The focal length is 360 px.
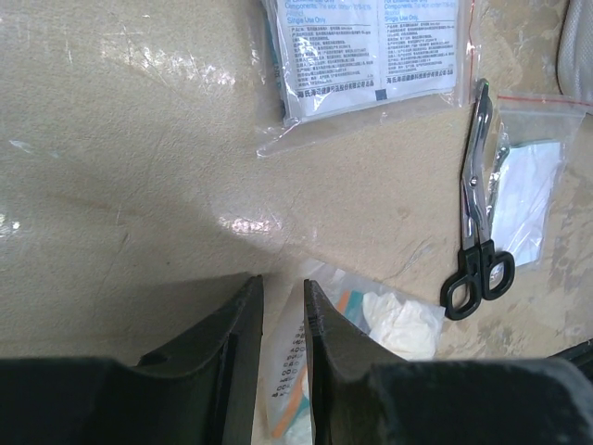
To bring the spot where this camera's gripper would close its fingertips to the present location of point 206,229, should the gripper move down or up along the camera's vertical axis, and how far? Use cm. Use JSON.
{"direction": "up", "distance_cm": 2.3}

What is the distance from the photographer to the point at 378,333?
19.2 centimetres

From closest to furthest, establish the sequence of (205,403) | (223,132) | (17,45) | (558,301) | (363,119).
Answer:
(205,403), (17,45), (223,132), (363,119), (558,301)

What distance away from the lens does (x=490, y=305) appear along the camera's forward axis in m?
0.27

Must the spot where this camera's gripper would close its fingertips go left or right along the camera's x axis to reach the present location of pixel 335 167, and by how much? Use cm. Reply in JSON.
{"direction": "right", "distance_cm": 2.3}

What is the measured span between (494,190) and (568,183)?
0.11 metres

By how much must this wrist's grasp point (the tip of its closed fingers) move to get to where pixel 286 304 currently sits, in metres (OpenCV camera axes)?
(0.001, 0.012, 0.016)

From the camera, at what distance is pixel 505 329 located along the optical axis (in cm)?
29.0

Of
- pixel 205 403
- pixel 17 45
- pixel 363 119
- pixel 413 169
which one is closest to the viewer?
pixel 205 403

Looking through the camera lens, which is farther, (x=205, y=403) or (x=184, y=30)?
(x=184, y=30)

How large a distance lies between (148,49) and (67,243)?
6.5 centimetres

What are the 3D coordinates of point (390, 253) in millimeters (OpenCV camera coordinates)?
(47, 15, 193)

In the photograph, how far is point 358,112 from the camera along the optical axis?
0.16 metres

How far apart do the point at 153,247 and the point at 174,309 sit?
2.6cm

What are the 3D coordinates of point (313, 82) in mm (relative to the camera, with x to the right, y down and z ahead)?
(4, -51, 129)

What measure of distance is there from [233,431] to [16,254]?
0.08 metres

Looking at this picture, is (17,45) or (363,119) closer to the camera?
(17,45)

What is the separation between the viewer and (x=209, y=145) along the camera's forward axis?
0.420 ft

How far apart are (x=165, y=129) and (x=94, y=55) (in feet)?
0.09

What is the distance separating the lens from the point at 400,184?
18.3 centimetres

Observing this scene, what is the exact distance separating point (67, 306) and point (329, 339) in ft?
0.29

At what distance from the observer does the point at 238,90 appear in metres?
0.13

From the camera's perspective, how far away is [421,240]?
203 millimetres

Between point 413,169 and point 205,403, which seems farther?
point 413,169

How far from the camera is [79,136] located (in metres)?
0.11

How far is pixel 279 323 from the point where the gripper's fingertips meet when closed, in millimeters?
26

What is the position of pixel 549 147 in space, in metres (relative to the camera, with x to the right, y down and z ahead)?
(0.169, -0.053, 0.243)
